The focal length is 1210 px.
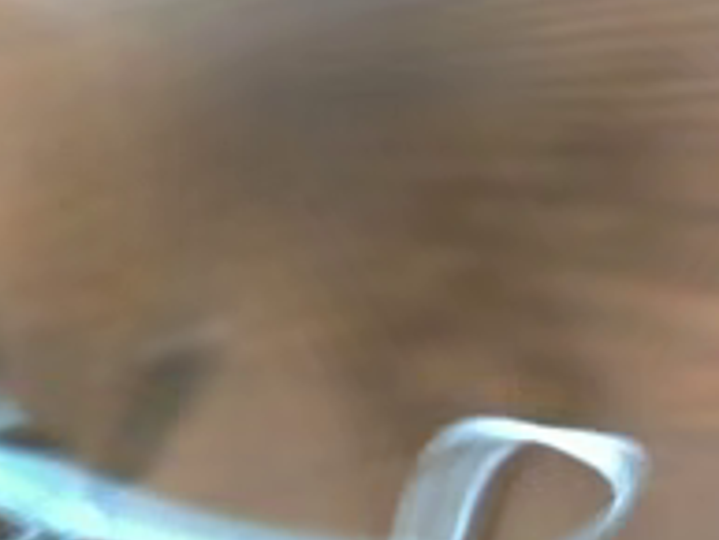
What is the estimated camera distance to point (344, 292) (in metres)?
0.369

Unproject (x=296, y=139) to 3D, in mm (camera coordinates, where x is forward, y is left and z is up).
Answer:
(411, 22, 44)

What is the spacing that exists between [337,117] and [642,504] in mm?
177

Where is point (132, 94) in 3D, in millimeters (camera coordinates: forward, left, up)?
(496, 94, 72)

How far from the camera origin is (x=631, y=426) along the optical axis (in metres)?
0.286

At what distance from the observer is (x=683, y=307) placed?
0.288 m

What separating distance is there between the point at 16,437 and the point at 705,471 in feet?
0.960

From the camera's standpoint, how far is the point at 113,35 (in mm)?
527

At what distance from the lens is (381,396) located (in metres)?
0.344

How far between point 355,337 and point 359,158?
0.061 m

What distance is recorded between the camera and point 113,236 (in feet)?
1.545

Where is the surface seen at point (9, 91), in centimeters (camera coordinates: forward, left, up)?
(58.0, 17.0, 8.6)

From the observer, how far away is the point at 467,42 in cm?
37.0

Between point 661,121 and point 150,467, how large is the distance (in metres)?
0.203

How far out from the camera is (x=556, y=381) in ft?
1.000

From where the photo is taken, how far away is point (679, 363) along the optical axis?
284 millimetres
